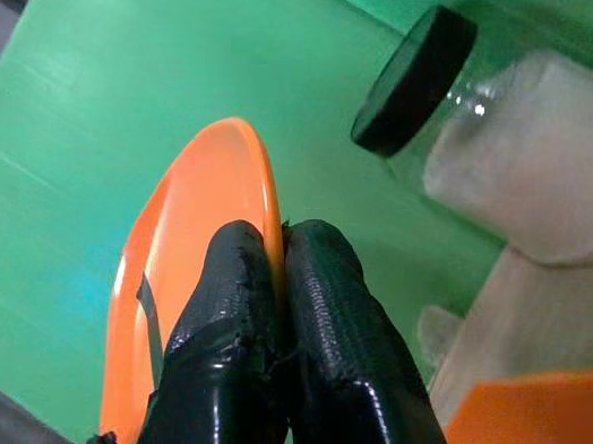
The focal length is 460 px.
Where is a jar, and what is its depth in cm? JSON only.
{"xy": [475, 112], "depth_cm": 25.2}
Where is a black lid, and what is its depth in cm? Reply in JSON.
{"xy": [413, 84], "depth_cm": 24.8}
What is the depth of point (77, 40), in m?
0.419
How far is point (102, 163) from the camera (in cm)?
42.1
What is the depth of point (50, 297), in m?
0.438
